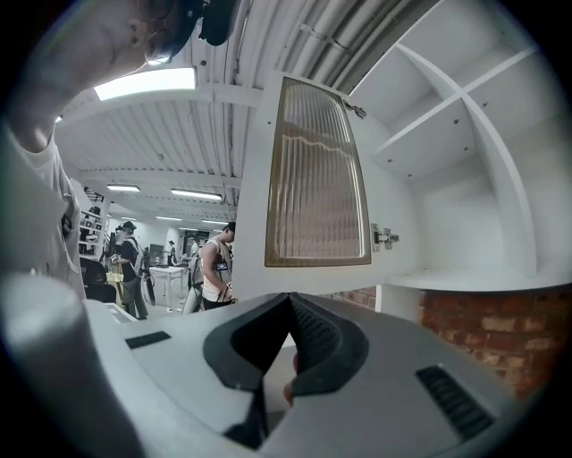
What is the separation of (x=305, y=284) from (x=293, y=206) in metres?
0.128

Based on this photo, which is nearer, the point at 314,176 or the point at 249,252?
the point at 249,252

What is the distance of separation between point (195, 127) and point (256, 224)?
2245 millimetres

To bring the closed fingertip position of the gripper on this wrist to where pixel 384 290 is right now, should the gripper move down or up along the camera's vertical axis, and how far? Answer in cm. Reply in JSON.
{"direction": "down", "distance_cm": 9.1}

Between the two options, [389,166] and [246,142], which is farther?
[246,142]

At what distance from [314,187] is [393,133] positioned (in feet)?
1.772

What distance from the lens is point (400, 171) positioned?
33.7 cm

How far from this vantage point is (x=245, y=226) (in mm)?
195

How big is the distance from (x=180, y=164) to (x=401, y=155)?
330.0 centimetres

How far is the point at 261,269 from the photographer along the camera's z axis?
0.618 feet

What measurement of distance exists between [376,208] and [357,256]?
128 millimetres

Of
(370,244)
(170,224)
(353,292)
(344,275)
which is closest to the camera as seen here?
(344,275)

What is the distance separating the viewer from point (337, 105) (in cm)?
34.3

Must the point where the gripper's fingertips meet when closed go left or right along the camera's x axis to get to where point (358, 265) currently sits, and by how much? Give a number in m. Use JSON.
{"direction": "right", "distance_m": 0.141}

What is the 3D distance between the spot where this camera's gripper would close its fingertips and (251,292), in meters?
0.092

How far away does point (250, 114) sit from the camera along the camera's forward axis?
4.448 ft

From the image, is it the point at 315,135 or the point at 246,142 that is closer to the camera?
the point at 315,135

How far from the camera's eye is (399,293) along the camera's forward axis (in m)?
0.275

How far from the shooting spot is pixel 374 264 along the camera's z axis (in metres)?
0.249

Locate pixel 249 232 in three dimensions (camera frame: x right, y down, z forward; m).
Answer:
(-0.057, 0.007, 0.195)

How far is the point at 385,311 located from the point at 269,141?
0.450 m

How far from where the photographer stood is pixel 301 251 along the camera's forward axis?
0.212 meters

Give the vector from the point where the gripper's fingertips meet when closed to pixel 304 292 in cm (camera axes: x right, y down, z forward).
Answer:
(3.2, 4.8, 9.2)

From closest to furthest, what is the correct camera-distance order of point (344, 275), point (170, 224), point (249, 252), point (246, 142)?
point (249, 252), point (344, 275), point (246, 142), point (170, 224)

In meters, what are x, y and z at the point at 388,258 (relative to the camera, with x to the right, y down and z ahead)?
(0.229, 0.071, 0.266)

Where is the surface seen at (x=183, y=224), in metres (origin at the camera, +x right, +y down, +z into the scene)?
(-3.180, -0.094, 3.514)

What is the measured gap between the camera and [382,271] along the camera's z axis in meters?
0.253
